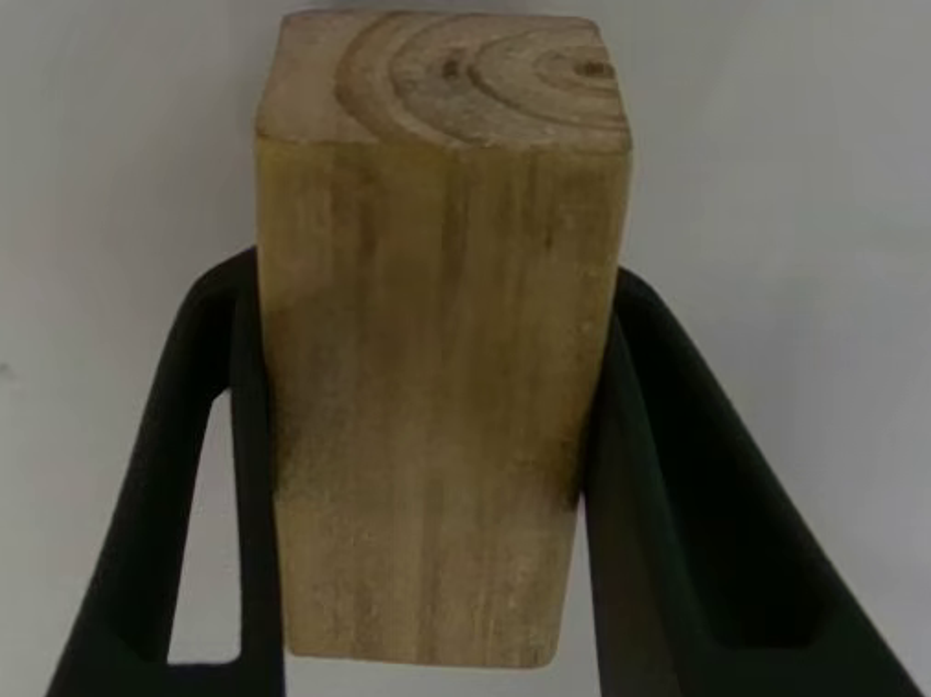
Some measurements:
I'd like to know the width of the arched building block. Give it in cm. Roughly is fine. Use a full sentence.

For the arched building block, the width is 3 centimetres.

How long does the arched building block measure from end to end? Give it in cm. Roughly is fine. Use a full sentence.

In real life, the arched building block is about 7 centimetres long.

